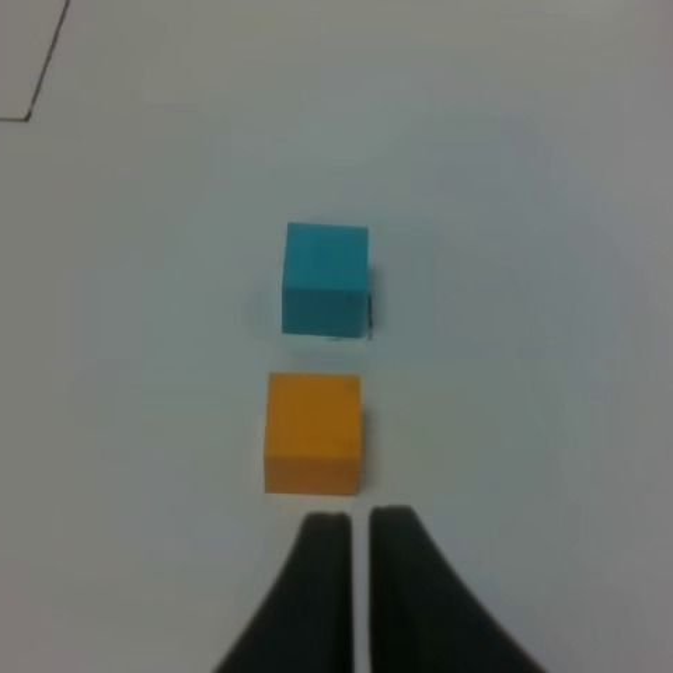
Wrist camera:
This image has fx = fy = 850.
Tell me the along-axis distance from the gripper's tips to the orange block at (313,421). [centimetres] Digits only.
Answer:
21.9
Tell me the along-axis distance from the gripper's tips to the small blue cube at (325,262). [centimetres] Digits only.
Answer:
29.4
